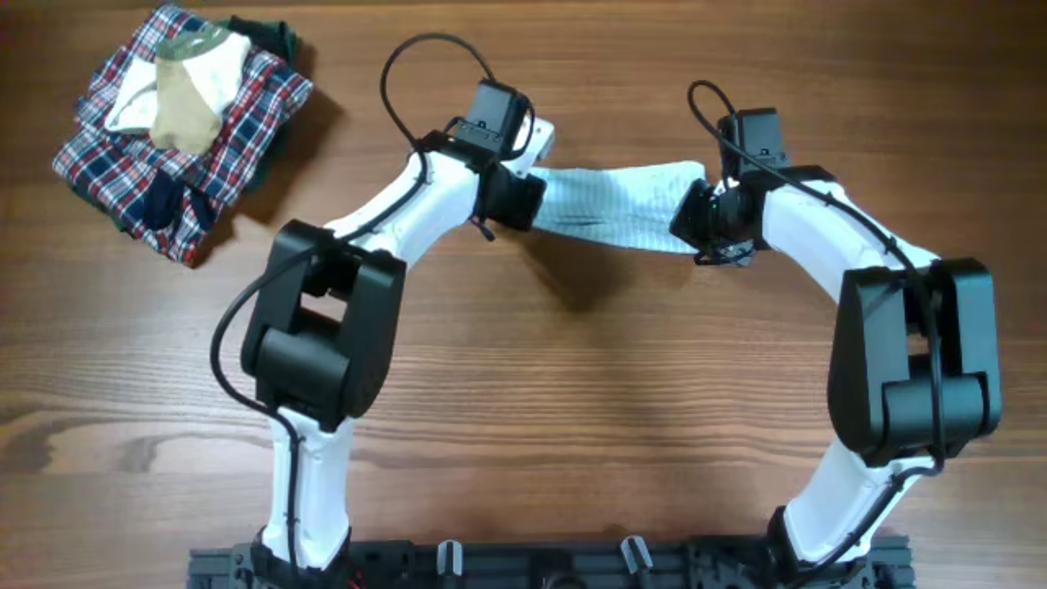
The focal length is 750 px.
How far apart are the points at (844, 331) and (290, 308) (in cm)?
38.2
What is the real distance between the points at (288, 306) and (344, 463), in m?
0.178
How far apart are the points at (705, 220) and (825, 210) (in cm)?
24.5
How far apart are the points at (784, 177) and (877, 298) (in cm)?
22.2
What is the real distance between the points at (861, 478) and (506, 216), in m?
0.474
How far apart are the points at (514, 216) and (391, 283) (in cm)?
37.4
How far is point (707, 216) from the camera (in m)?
0.841
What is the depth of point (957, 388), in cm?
48.7
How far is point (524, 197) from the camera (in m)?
0.862
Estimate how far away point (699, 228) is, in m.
0.857
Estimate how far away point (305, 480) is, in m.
0.598
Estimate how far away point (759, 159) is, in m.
0.741
